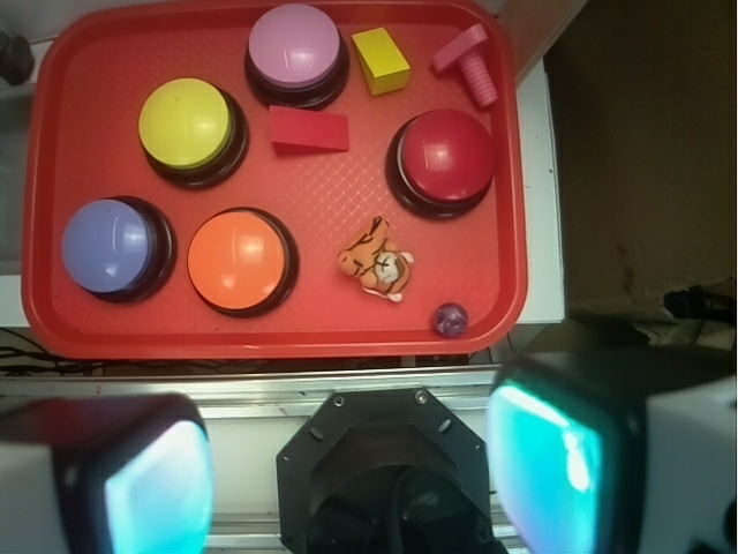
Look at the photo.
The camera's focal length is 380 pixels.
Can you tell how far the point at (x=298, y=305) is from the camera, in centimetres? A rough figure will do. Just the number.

31

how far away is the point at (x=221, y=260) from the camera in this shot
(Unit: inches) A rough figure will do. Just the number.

11

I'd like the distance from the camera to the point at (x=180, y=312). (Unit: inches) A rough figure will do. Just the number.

12

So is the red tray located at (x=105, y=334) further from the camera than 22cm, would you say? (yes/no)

Yes.

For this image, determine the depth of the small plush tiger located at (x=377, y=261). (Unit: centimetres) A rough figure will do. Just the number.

29

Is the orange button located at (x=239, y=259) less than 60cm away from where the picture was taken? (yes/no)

Yes.

